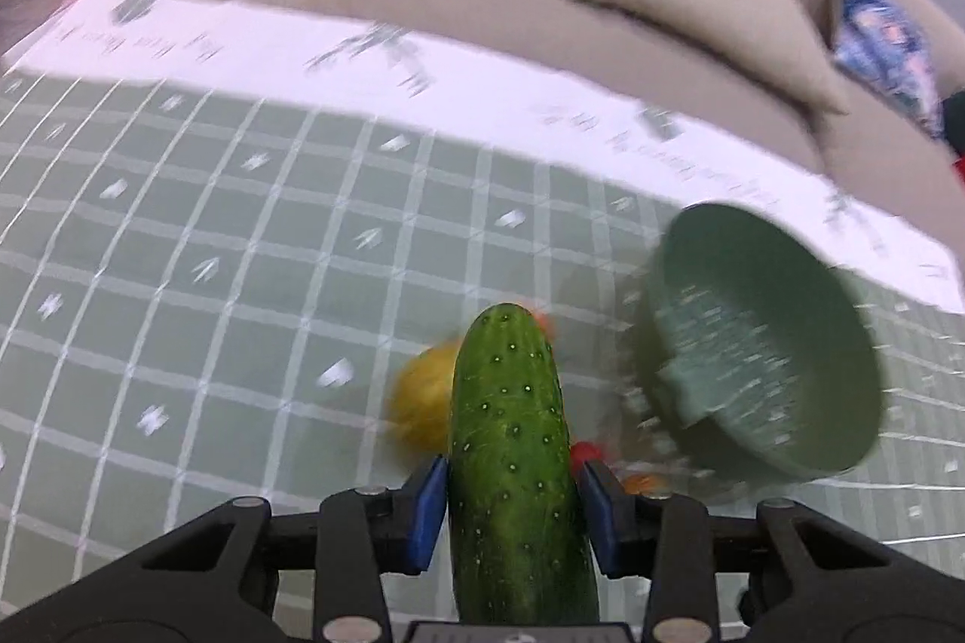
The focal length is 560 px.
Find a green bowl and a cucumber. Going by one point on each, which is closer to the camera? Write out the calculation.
Green bowl: pixel (752, 346), depth ≈ 41.7 cm
Cucumber: pixel (518, 537), depth ≈ 12.3 cm
Compare the depths: 12.3 < 41.7
Closer to the camera: cucumber
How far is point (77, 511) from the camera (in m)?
0.209
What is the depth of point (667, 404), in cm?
30.2
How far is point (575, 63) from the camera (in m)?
0.558
